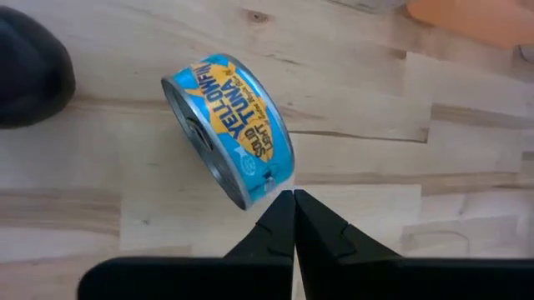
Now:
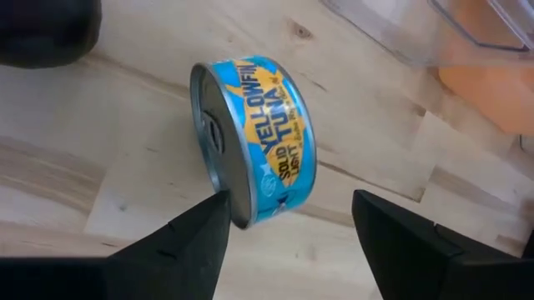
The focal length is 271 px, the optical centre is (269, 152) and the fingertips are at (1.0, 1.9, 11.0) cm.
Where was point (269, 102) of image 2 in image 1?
[227, 93]
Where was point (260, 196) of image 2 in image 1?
[244, 176]
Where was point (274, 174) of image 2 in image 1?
[250, 154]
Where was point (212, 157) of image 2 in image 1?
[207, 155]
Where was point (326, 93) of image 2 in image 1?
[301, 66]
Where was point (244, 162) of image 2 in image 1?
[219, 151]
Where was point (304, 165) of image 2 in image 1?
[276, 138]
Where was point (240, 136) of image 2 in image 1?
[208, 130]
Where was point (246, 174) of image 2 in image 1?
[225, 161]
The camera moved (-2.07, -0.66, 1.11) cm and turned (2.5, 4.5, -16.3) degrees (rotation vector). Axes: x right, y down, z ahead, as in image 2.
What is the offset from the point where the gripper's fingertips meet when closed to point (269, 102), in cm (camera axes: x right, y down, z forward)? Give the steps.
In image 1: (227, 93)
Lens distortion: small
Without the rotation = (227, 93) rotated by (-2.5, -4.5, 16.3) degrees = (222, 92)
Disparity in x = 222 - 269 = -47 px
Pixels from centre = 222 - 269 = -47 px
Depth = (focal length · move right - pixels from centre · move ahead) / disparity = (271 · (-2.07) - (-47) · 1.11) / (-47) = (-560.97 - (-52.17)) / (-47) = -508.8 / (-47) = 10.8 cm
Right of the camera = (x - centre x) · depth / focal length = (269 - 269) · 10.8 / 271 = 0.0 cm
Down from the camera = (y - centre y) · depth / focal length = (102 - 152) · 10.8 / 271 = -2.0 cm
From the fingertips = (right, down, depth) - fingertips = (0.0, -2.0, 10.8) - (1.0, 1.9, 11.0) = (-1.0, -3.9, -0.2) cm
If I closed now, would that point be between the fingertips? no
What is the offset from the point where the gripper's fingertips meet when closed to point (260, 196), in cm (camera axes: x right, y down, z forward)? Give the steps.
In image 1: (244, 176)
Lens distortion: small
Without the rotation = (244, 176) rotated by (-2.5, -4.5, 16.3) degrees = (215, 177)
Disparity in x = 215 - 260 = -45 px
Pixels from centre = 215 - 269 = -54 px
Depth = (focal length · move right - pixels from centre · move ahead) / disparity = (271 · (-2.07) - (-54) · 1.11) / (-45) = (-560.97 - (-59.94)) / (-45) = -501.03 / (-45) = 11.1 cm
Right of the camera = (x - centre x) · depth / focal length = (260 - 269) · 11.1 / 271 = -0.4 cm
Down from the camera = (y - centre y) · depth / focal length = (196 - 152) · 11.1 / 271 = 1.8 cm
From the fingertips = (right, down, depth) - fingertips = (-0.4, 1.8, 11.1) - (1.0, 1.9, 11.0) = (-1.4, -0.1, 0.1) cm
If I closed now, would that point be between the fingertips? yes
